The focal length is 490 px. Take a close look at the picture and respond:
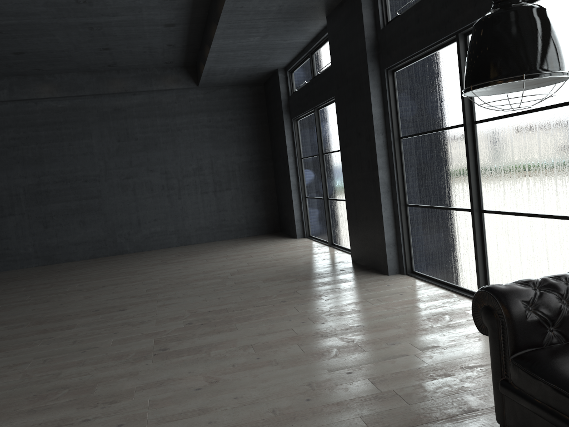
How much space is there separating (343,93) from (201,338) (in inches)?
166

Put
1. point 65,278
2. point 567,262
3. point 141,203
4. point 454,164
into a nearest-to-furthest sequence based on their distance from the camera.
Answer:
point 567,262
point 454,164
point 65,278
point 141,203

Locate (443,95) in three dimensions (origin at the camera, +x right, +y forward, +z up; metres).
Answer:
(1.70, 5.26, 1.20)

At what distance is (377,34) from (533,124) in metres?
2.92

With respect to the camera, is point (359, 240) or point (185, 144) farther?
point (185, 144)

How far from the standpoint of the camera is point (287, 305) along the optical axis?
5.66 meters

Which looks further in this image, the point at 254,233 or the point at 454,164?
the point at 254,233

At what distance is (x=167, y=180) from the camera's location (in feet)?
39.5

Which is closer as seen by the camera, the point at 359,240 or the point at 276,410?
the point at 276,410

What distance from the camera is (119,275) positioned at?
8973 millimetres

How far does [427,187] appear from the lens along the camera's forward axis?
583 centimetres

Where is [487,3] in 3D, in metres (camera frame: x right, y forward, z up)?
(1.75, 4.26, 1.77)

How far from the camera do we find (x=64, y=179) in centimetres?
1151

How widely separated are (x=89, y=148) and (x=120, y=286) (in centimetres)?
496

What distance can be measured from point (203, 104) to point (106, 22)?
410cm

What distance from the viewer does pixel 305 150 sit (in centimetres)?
1057

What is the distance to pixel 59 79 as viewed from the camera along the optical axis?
11.2 metres

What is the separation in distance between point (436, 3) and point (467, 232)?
7.77 feet

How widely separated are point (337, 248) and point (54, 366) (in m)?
5.60

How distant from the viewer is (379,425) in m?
2.85

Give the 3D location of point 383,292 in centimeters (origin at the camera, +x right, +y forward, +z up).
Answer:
(115, 574, -98)

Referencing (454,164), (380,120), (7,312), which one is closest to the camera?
(454,164)

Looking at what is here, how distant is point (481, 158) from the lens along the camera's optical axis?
15.7 ft
